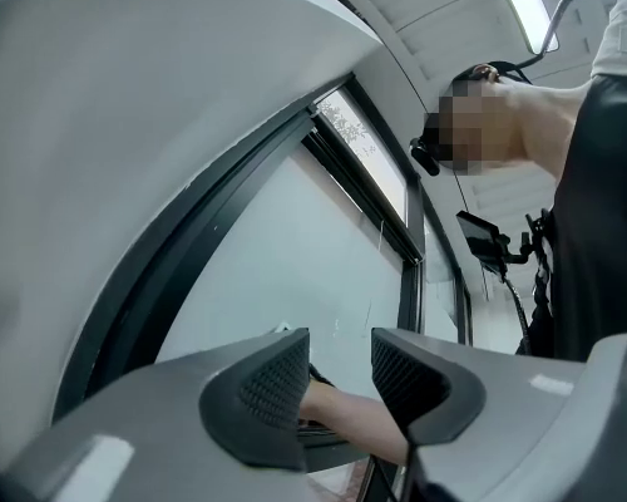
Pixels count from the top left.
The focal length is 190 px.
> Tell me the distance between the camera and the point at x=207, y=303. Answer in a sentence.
The point at x=207, y=303 sits about 13.1 inches away.
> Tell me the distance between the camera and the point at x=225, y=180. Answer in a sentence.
The point at x=225, y=180 sits about 13.5 inches away.
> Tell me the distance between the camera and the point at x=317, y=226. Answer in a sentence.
The point at x=317, y=226 sits about 23.2 inches away.
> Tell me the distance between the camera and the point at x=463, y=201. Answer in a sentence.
The point at x=463, y=201 sits about 60.6 inches away.
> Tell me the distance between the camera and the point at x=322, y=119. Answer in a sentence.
The point at x=322, y=119 sits about 20.8 inches away.
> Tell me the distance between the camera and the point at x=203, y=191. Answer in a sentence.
The point at x=203, y=191 sits about 11.6 inches away.
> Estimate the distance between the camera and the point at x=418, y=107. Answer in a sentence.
I'd estimate 41.6 inches.
